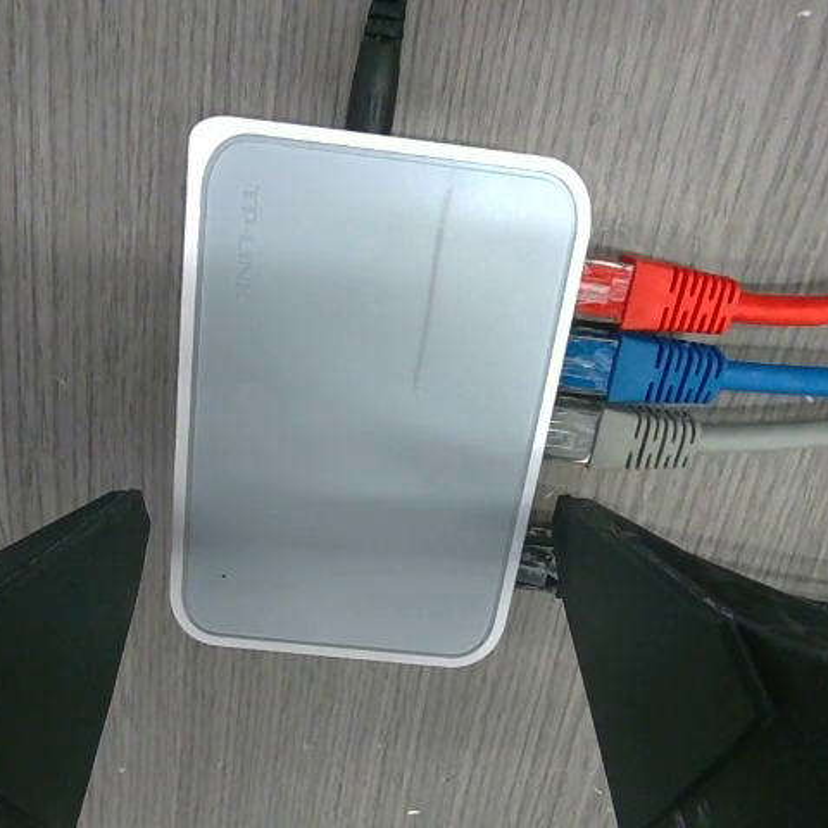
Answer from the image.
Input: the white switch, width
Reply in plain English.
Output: A gripper closing on the white switch needs an opening of about 6.9 cm.
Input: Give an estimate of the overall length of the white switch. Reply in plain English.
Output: End to end, the white switch spans about 10.2 cm.
